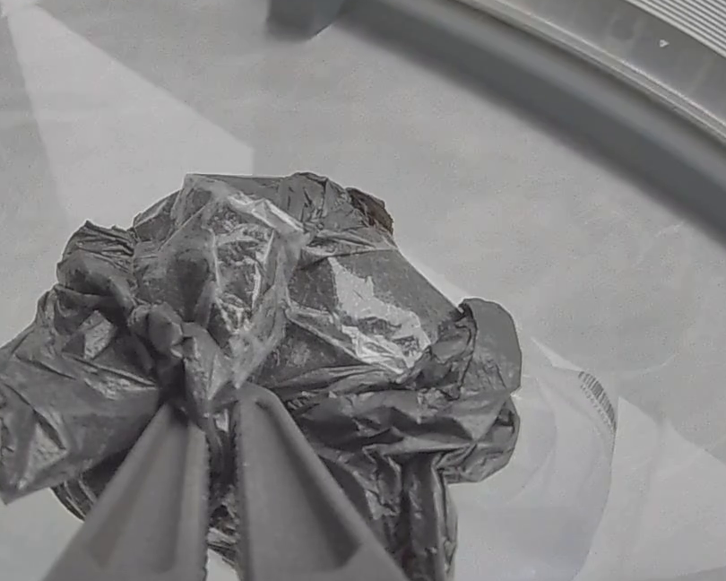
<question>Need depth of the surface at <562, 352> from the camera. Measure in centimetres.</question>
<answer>The surface at <562, 352> sits about 34.1 centimeters away.</answer>
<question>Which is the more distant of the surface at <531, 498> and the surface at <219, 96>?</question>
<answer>The surface at <219, 96> is the more distant one.</answer>
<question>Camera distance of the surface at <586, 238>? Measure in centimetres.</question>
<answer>Roughly 40.4 centimeters from the viewpoint.</answer>
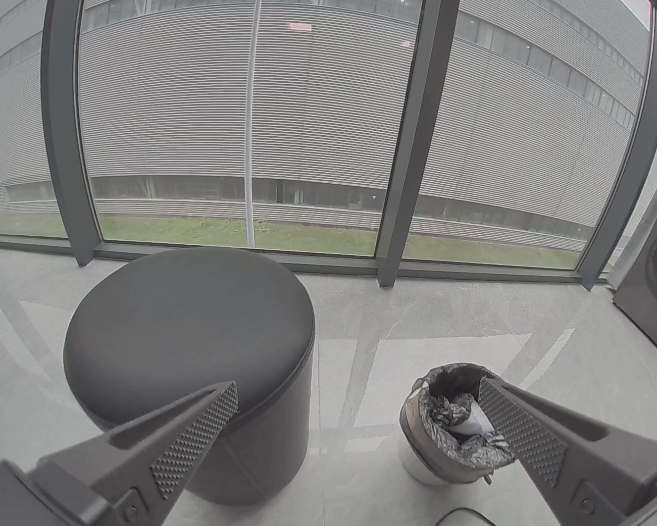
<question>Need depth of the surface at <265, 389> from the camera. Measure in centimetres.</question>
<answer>The surface at <265, 389> sits about 22.7 centimeters away.</answer>
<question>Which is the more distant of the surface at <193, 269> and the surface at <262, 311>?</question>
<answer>The surface at <193, 269> is the more distant one.</answer>
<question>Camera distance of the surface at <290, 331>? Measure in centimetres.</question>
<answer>Roughly 28.6 centimeters from the viewpoint.</answer>
